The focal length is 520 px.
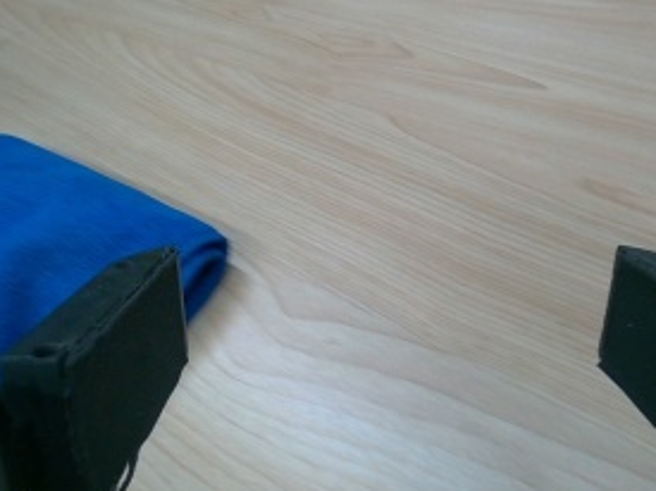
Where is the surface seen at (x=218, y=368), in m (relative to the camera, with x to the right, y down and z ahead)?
(-0.038, 0.043, 0.182)

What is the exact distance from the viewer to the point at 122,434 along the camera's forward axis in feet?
0.254

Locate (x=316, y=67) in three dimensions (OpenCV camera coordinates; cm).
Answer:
(-0.6, -9.7, 28.1)

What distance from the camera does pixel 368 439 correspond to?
158mm

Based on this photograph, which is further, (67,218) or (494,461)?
(67,218)

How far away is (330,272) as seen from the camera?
198 mm

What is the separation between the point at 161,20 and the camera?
34.2 cm

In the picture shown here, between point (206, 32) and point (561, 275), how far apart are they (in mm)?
257

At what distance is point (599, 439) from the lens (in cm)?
14.7

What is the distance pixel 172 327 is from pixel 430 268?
118 mm

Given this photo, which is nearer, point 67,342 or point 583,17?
point 67,342

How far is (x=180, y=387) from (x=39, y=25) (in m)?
0.314

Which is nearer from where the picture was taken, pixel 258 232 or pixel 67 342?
pixel 67 342

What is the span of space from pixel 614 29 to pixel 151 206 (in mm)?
245

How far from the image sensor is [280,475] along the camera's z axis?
0.157 meters

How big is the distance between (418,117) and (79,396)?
208 mm

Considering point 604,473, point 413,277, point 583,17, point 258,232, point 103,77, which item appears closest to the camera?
point 604,473

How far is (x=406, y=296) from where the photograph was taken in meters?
0.186

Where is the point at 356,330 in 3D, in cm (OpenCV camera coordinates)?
(1.0, 3.0, 18.1)

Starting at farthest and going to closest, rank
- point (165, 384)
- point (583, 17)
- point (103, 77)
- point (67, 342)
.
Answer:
point (103, 77)
point (583, 17)
point (165, 384)
point (67, 342)

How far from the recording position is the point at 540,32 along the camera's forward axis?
0.883ft

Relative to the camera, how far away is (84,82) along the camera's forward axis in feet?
1.018

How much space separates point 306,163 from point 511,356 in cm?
12.3
